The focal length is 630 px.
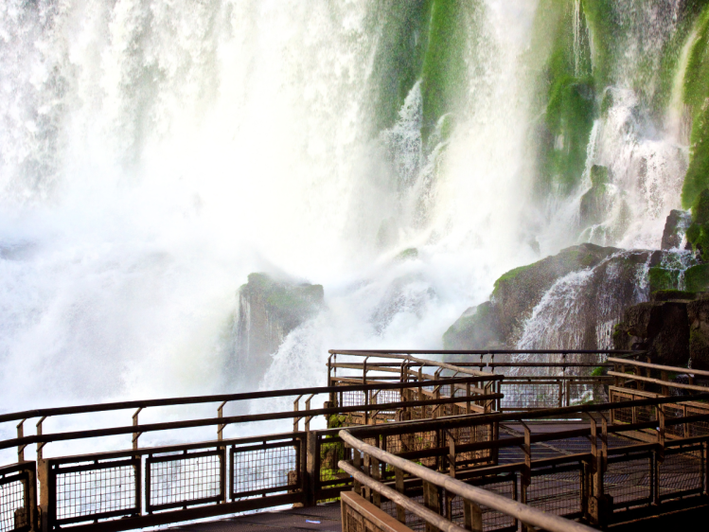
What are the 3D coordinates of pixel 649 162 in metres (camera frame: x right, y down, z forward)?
(14.87, -5.22, 31.93)

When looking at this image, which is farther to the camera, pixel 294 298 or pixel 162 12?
pixel 162 12

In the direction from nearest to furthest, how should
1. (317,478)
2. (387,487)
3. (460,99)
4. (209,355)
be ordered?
(387,487) < (317,478) < (209,355) < (460,99)

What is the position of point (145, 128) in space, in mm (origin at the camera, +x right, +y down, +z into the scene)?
(-19572, -12874, 58312)

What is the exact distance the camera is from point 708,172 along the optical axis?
93.0 feet

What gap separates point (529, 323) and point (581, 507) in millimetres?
18321

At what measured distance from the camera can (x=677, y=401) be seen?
7684 mm

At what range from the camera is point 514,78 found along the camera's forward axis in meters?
44.3

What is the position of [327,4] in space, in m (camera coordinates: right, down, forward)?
(-2.24, -21.96, 52.62)

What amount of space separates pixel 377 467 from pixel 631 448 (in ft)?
10.9

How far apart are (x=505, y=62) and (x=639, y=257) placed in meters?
27.2

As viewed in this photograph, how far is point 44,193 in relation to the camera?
57.7 meters

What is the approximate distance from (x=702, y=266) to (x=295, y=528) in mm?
18773

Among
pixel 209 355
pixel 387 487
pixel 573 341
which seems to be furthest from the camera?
pixel 209 355

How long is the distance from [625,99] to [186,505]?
35735 mm

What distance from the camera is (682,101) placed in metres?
32.1

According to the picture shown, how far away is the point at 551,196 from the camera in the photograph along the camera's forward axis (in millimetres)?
39754

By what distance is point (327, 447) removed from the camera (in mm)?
10509

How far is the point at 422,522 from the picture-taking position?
209 inches

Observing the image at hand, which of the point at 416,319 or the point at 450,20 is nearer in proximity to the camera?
the point at 416,319

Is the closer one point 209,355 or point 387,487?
point 387,487

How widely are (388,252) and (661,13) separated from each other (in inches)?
942

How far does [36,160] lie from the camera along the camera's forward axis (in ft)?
188
